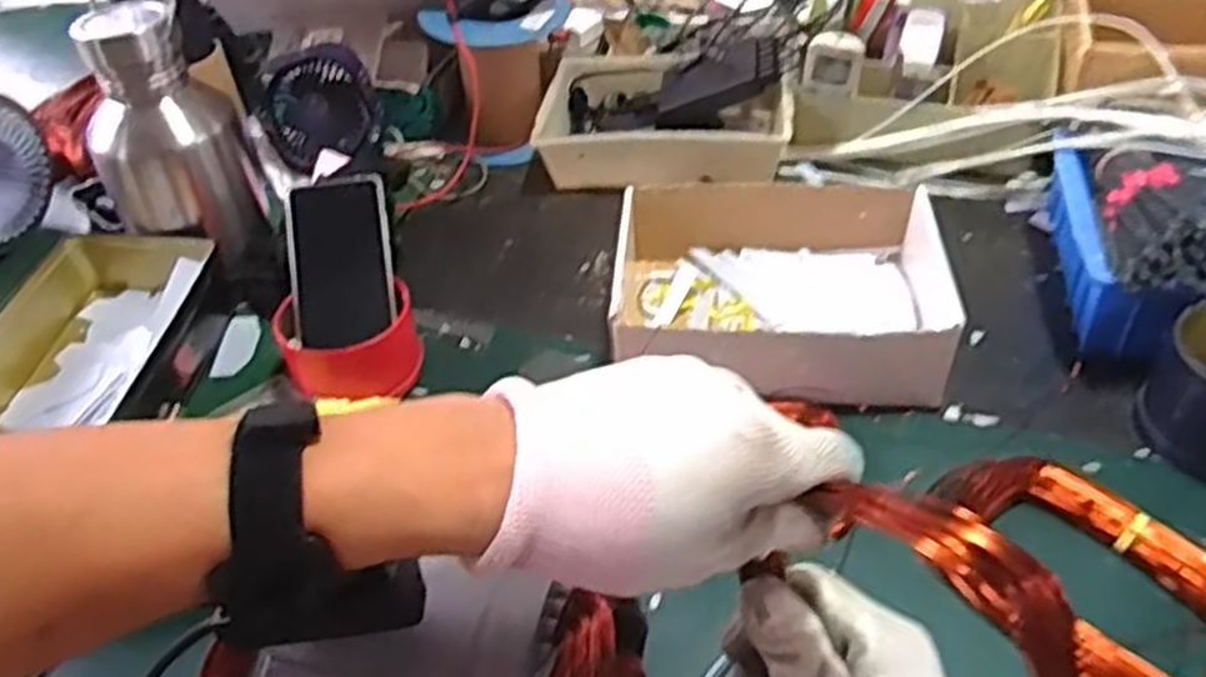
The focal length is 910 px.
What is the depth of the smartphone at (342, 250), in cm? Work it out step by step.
Edges: (332, 177), (347, 347)
Actual size across the line of sight ~ 13.4 cm
Apparent size = sqrt((347 - 332)**2 + (347 - 177)**2) = 171 px
Depth = focal length * actual size / apparent size = 910 * 13.4 / 171 = 71.3 cm
